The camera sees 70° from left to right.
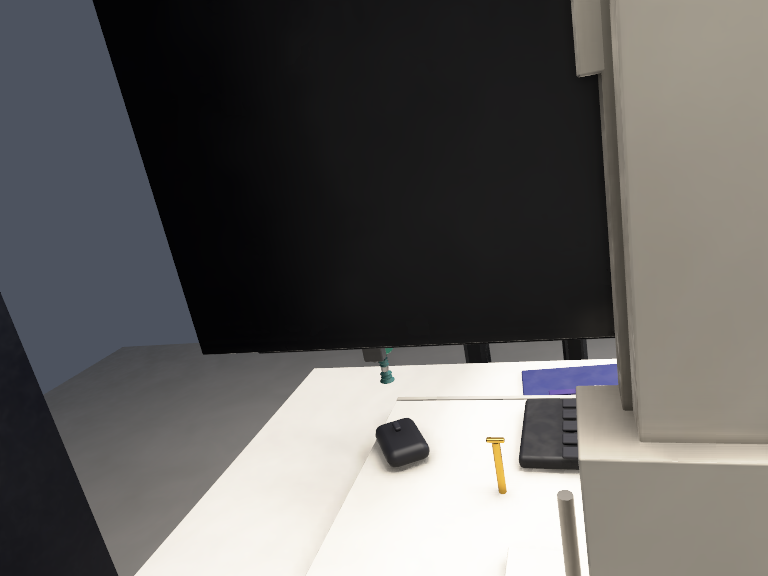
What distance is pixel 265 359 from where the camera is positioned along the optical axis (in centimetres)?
350.6

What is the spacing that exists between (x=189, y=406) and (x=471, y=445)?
2.498m

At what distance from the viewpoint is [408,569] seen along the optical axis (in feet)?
2.290

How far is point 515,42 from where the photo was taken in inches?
16.01

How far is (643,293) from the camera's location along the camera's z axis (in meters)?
0.338

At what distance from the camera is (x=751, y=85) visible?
0.939 ft

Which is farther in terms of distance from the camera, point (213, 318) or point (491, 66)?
point (213, 318)

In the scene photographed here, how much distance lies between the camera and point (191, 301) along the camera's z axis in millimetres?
580

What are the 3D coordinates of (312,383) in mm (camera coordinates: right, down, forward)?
(-173, 231, 1326)

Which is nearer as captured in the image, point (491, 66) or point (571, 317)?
point (491, 66)

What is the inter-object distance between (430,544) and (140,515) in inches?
74.05

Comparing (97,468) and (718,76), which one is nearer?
(718,76)

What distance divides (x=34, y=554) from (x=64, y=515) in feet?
0.381

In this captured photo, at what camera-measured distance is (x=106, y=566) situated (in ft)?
5.506

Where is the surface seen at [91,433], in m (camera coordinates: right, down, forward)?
(-1.585, 0.788, 2.967)

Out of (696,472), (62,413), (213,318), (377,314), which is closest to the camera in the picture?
(696,472)

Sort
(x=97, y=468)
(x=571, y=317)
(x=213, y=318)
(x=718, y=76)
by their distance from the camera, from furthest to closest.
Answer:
1. (x=97, y=468)
2. (x=213, y=318)
3. (x=571, y=317)
4. (x=718, y=76)

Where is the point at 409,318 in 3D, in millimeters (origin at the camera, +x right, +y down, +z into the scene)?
(24, 28, 511)

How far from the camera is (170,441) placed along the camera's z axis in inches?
107.13

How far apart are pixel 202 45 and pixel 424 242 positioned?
0.260 metres

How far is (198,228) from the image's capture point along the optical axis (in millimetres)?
546

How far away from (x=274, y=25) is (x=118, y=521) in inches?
90.12

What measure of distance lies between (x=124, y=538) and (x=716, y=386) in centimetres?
228.2
